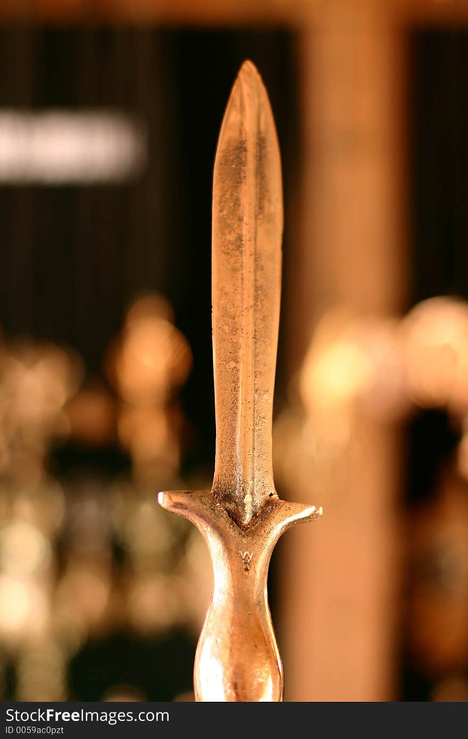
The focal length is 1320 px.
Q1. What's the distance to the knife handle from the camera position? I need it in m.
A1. 0.482 meters

